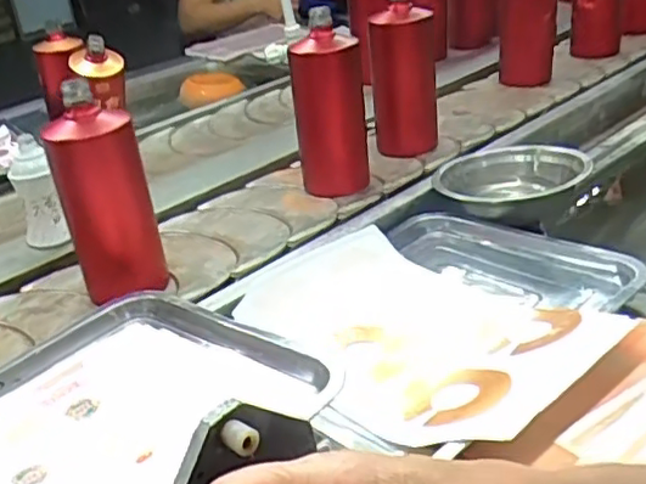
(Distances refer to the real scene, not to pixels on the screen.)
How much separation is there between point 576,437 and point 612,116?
0.695 m

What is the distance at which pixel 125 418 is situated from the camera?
503 mm

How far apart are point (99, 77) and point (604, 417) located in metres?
0.901

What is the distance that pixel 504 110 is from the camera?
1.090 meters

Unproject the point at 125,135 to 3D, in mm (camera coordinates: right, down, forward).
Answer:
(-176, -95, 630)

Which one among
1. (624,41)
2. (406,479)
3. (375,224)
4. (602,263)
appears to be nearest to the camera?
(406,479)

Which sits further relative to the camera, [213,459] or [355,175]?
[355,175]

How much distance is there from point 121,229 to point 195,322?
15.5 cm

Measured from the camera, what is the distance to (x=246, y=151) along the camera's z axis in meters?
1.173

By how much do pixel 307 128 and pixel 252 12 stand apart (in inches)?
63.38

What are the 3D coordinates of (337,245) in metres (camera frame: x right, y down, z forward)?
(0.015, 0.003, 0.728)

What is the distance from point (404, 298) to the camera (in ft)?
2.231

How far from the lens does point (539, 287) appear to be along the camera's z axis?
667 mm

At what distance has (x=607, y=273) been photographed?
0.658m

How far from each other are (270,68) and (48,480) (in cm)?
141.1

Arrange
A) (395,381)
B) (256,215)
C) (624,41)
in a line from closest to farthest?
(395,381), (256,215), (624,41)

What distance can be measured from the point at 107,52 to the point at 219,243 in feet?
1.637

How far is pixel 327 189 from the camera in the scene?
93.3 centimetres

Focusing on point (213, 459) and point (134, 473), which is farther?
point (134, 473)

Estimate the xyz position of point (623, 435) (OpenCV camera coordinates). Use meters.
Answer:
(0.199, 0.129, 0.485)

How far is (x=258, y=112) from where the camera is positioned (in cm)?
122.3

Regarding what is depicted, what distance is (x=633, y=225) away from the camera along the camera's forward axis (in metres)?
0.857

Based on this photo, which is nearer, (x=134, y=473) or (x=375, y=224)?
(x=134, y=473)
